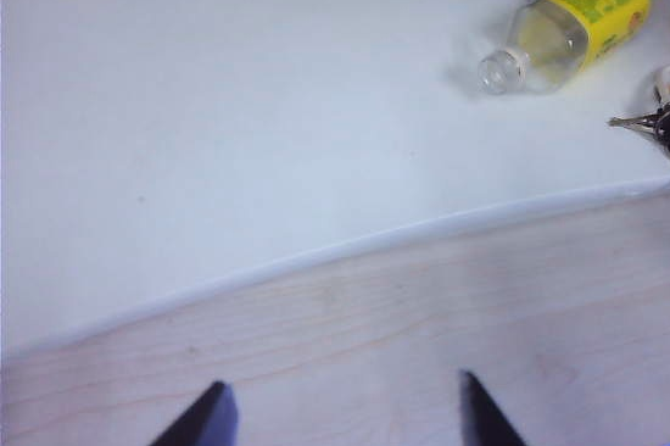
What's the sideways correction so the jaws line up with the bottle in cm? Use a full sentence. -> In the left-right direction, the bottle is displaced from the claw by 12.1 cm right.
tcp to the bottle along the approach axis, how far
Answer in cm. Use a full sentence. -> The forward distance from the fingertips along the gripper's axis to the bottle is 32.9 cm.
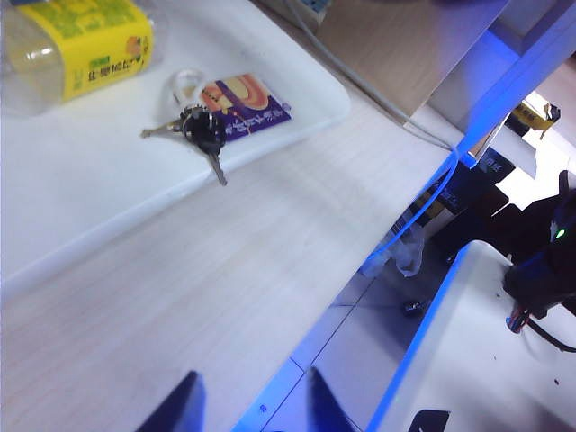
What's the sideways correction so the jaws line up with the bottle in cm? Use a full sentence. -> In the left-right direction, the bottle is displaced from the claw by 16.3 cm left.
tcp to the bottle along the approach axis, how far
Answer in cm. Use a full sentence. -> The forward distance from the fingertips along the gripper's axis to the bottle is 21.2 cm.
